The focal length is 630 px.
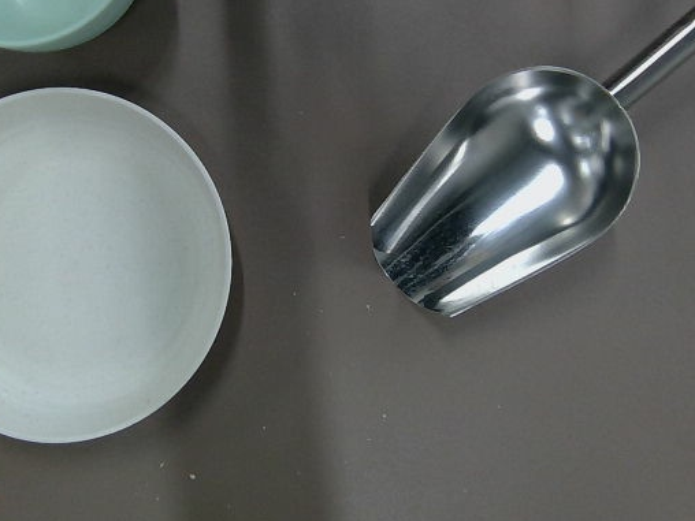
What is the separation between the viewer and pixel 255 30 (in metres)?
0.370

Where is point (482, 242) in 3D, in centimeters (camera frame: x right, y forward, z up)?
(7.2, 34.2, 1.0)

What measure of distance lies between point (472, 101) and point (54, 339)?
0.277 metres

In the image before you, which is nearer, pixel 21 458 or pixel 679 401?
pixel 679 401

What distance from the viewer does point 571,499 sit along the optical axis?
360 millimetres

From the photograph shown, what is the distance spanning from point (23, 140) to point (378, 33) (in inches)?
8.61

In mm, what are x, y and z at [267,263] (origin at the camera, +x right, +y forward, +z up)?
(-47, 371, -2)

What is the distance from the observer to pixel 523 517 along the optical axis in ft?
1.187

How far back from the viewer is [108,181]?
14.71 inches

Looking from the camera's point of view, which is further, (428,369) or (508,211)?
(428,369)

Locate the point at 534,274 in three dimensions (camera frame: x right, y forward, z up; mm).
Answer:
(99, 338, -7)

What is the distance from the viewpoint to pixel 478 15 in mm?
362

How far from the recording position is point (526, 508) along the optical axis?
0.362m

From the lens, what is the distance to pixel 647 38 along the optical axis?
1.170 ft

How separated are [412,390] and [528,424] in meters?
0.067

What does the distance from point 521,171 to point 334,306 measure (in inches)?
5.06

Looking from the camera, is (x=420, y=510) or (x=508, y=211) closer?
(x=508, y=211)

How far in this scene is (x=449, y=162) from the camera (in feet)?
1.101

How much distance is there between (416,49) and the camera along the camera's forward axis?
364 mm

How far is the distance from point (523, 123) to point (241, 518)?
0.273m

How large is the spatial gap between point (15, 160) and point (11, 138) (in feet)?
0.044
